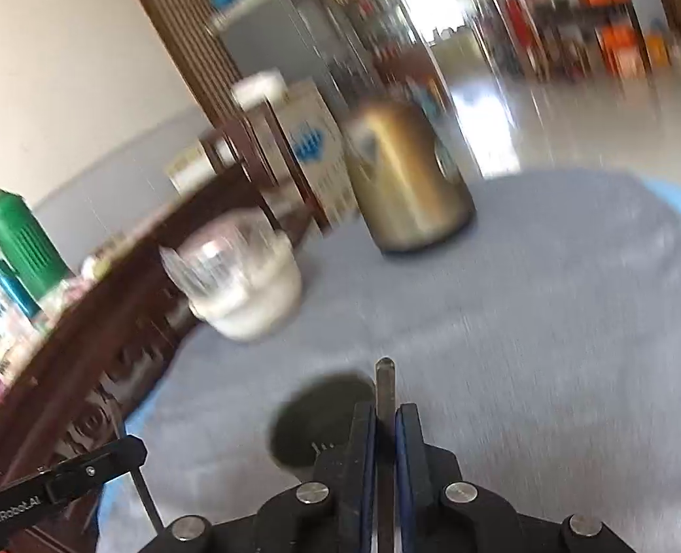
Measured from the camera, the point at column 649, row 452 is 17.8 centimetres away.
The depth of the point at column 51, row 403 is 44.8 centimetres.
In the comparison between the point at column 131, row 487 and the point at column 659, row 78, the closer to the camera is the point at column 131, row 487.
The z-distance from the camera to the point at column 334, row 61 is 264.4 centimetres.
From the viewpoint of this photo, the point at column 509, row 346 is 31.7 centimetres away.
